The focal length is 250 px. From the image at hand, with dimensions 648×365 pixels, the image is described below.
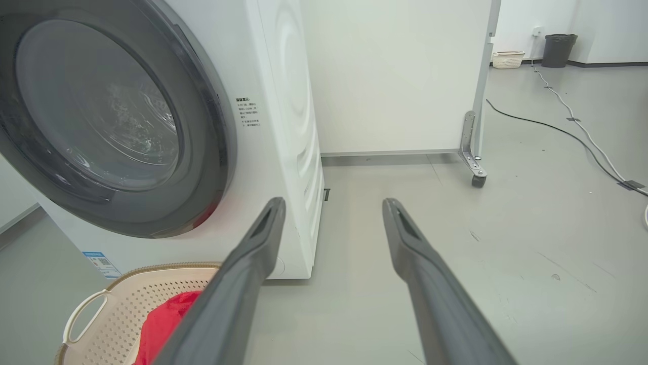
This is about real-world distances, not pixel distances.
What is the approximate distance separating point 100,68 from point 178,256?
1.301ft

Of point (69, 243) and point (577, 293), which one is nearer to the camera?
point (577, 293)

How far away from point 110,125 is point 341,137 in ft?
2.355

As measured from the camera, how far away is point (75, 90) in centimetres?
41.3

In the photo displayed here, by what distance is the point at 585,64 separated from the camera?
2.055 m

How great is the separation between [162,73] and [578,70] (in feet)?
9.909

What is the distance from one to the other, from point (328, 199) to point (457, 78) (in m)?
0.597

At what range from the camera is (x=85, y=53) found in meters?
0.368

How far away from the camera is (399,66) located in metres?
0.813

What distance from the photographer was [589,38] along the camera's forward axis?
6.512 feet

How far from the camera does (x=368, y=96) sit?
884 millimetres

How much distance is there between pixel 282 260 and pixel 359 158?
70.1 cm

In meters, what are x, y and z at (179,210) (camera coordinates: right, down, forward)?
(-0.250, 0.049, 0.437)

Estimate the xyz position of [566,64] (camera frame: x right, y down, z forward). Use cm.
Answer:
(224.3, -108.1, 216.9)

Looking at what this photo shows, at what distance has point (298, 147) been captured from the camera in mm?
530

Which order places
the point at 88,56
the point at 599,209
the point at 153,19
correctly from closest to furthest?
the point at 153,19 < the point at 88,56 < the point at 599,209

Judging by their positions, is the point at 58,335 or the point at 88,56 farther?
the point at 58,335

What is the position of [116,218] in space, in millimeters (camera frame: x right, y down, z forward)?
(-393, 70, 466)

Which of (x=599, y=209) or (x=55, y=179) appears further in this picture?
(x=599, y=209)

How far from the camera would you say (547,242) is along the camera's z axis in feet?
2.072

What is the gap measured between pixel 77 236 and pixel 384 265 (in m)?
0.736

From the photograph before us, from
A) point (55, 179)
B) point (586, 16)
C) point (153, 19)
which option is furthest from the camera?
point (586, 16)

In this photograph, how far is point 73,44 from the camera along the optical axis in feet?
1.180
